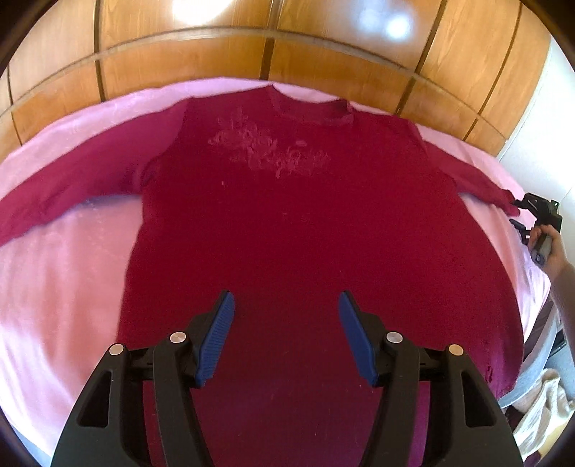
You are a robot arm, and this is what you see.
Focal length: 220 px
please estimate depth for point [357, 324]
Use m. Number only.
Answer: 0.084
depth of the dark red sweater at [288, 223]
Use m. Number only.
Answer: 0.172
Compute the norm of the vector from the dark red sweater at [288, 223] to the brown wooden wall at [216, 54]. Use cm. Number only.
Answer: 41.2
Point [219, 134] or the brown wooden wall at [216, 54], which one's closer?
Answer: point [219, 134]
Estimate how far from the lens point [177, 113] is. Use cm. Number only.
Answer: 21.9
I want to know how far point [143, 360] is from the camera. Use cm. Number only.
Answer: 6.1
